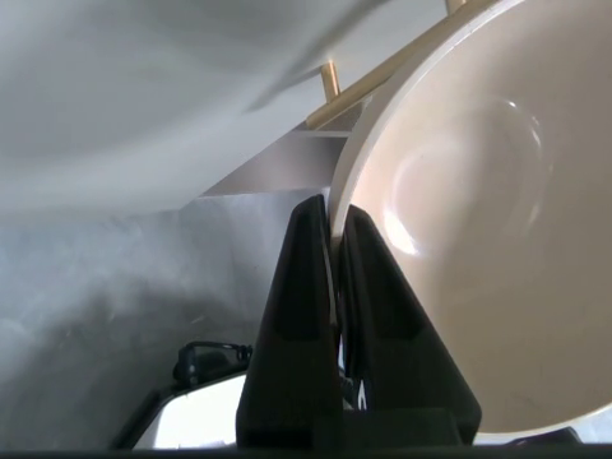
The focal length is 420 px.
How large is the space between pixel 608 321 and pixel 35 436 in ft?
2.510

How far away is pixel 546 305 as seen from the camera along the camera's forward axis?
7.23 inches

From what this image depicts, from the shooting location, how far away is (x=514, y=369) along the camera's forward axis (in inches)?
6.79

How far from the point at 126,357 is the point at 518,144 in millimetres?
715

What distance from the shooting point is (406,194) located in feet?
0.553

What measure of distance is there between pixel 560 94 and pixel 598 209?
5.5 cm

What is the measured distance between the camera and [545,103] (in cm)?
16.3

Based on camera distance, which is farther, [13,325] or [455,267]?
[13,325]

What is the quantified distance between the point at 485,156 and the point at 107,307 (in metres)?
0.686

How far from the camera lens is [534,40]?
5.52 inches

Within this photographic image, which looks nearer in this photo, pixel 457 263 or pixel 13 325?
pixel 457 263

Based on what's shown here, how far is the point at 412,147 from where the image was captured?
15.9 centimetres

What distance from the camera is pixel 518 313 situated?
184 millimetres

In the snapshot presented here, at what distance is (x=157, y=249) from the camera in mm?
749

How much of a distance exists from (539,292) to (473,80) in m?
0.100

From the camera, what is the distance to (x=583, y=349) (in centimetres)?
17.6

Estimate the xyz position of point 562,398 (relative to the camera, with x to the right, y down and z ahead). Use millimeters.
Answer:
(104, 69, 167)

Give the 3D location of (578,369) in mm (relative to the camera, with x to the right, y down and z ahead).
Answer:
(115, 59, 173)

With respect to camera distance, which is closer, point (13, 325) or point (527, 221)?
point (527, 221)

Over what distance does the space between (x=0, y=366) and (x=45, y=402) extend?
0.286 feet

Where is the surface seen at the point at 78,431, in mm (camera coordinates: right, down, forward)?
(-371, 330, 658)
